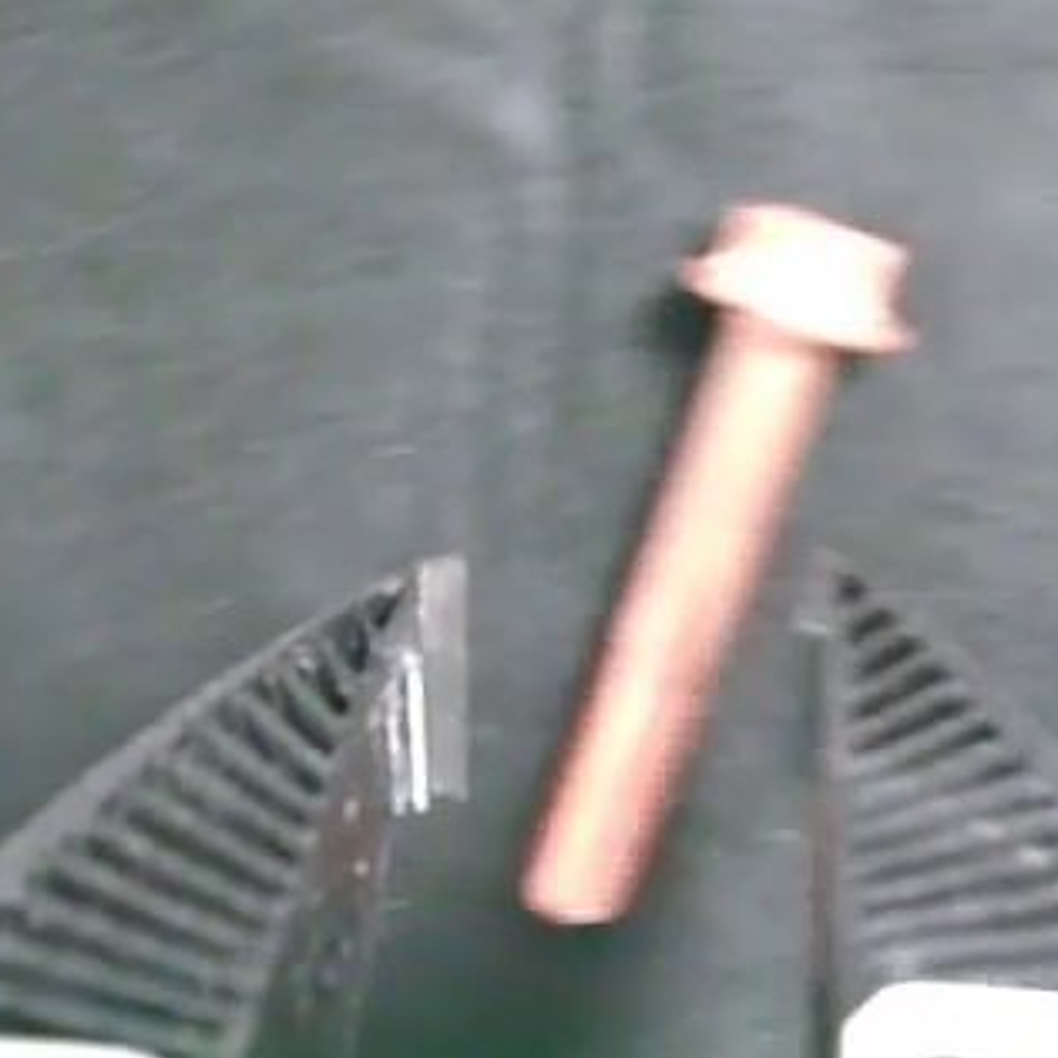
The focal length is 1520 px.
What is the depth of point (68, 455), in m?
0.168
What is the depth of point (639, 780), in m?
0.154
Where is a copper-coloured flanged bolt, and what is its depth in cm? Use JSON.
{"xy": [717, 542], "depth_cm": 14.9}
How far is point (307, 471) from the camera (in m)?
0.162
